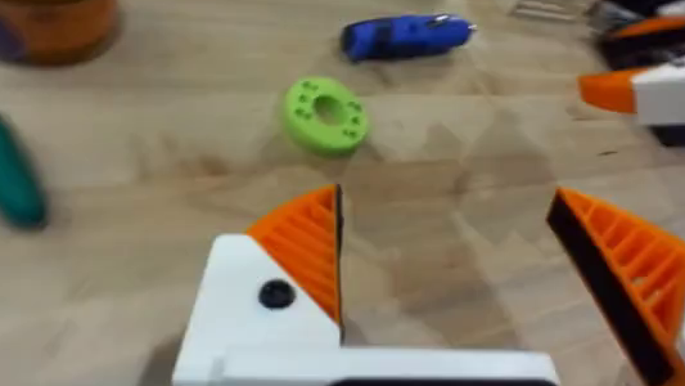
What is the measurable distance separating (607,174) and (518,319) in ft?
1.04

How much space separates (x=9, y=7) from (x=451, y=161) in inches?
16.73

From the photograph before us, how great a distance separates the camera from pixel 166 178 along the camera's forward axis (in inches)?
14.83

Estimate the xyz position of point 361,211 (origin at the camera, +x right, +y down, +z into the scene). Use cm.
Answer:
(1.8, 1.8, 44.6)

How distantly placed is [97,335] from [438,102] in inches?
17.34

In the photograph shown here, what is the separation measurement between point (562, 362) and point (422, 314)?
0.16 metres

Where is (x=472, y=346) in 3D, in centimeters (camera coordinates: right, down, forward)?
(11.8, 13.9, 43.0)

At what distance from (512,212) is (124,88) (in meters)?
0.42

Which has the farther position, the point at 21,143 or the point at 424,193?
the point at 424,193

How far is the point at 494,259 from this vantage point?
49.0 cm

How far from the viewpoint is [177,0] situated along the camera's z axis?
1.564ft

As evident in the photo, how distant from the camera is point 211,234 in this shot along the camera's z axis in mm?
372

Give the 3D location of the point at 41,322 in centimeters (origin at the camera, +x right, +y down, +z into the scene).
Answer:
(-19.2, 8.2, 29.7)

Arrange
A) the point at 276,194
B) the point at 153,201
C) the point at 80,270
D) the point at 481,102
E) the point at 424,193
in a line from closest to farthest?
the point at 80,270 → the point at 153,201 → the point at 276,194 → the point at 424,193 → the point at 481,102

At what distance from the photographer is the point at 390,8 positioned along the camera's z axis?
25.08 inches

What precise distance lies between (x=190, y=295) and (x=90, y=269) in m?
0.07

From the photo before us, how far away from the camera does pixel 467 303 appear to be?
45.0 cm

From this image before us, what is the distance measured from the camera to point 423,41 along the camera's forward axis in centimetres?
57.0

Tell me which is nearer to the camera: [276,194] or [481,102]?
[276,194]

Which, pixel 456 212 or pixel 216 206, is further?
pixel 456 212

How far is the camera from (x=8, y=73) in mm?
361

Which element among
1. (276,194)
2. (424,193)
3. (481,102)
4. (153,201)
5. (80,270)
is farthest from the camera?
(481,102)

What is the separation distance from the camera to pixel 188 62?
1.452 ft
